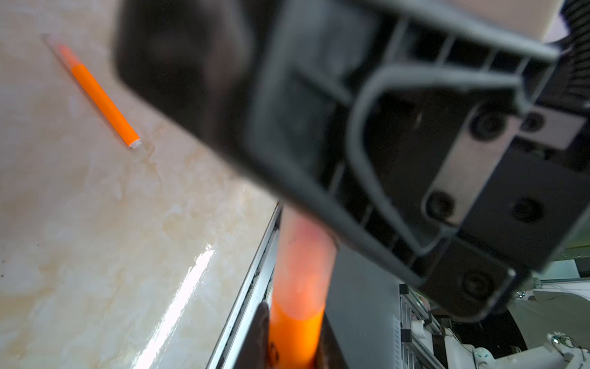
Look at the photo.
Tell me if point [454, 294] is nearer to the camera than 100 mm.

Yep.

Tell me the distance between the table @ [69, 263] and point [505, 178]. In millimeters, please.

Around 311 mm.

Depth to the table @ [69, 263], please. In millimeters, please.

Around 211 mm.

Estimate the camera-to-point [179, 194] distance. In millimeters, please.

Around 309 mm.

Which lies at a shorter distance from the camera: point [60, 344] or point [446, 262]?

Point [446, 262].

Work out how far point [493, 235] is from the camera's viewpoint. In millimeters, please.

Around 71 mm.

